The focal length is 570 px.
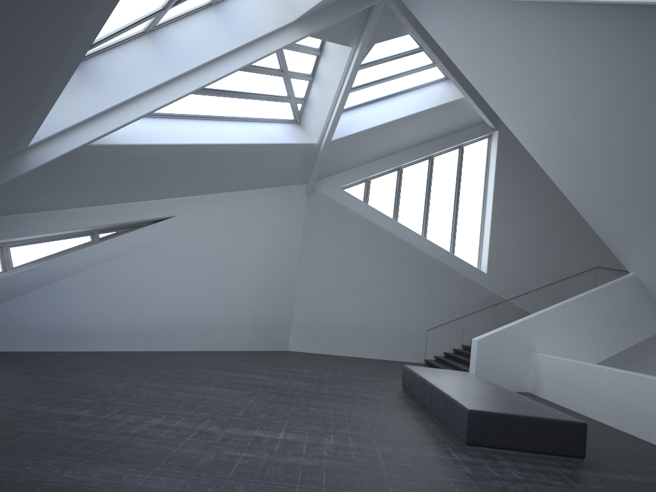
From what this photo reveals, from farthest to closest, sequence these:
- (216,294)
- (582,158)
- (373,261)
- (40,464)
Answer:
(373,261), (216,294), (582,158), (40,464)

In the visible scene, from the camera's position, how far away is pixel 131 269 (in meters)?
14.2

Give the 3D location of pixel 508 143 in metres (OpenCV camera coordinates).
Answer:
(7.38, -4.19, 23.17)

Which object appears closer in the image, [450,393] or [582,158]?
[450,393]

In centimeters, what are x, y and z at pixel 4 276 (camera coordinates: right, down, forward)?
(-664, 62, 1165)

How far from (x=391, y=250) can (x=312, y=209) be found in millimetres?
3406

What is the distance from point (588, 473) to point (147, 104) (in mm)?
10199

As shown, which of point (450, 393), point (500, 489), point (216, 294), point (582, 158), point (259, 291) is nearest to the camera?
point (500, 489)

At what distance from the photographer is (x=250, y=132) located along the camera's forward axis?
54.2ft

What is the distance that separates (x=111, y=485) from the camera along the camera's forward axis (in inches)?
179

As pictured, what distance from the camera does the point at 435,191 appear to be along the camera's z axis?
2276 centimetres

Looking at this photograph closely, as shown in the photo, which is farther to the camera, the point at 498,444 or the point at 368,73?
the point at 368,73

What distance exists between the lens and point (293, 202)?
19905 mm

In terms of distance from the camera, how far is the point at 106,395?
8212 millimetres

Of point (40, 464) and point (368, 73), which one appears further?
point (368, 73)

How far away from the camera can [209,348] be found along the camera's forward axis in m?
16.6

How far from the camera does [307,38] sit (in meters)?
16.0

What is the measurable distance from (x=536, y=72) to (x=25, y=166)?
10.1 meters

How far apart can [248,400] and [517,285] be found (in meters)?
16.2

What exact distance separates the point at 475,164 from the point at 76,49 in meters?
19.8

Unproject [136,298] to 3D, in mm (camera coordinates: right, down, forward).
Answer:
(-4836, 1332, 14319)

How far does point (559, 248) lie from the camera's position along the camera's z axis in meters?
23.5

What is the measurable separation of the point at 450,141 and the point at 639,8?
15266 millimetres
